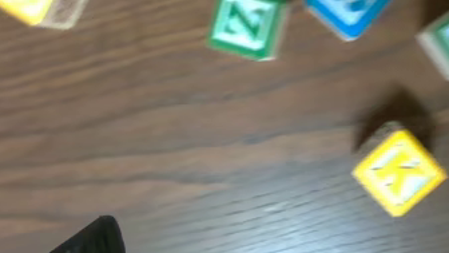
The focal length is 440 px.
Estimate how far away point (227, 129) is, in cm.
23.9
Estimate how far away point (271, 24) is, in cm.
20.2
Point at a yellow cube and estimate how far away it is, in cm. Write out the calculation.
Pixel: (400, 174)
Endpoints: (370, 192), (422, 145)
Size in pixels = sqrt((422 - 370)^2 + (192 - 145)^2) = 70 px
Physical size ≈ 3.2 cm
Depth = focal length * physical size / size in pixels = 440 * 3.2 / 70 = 20.1 cm
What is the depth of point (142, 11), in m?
0.240
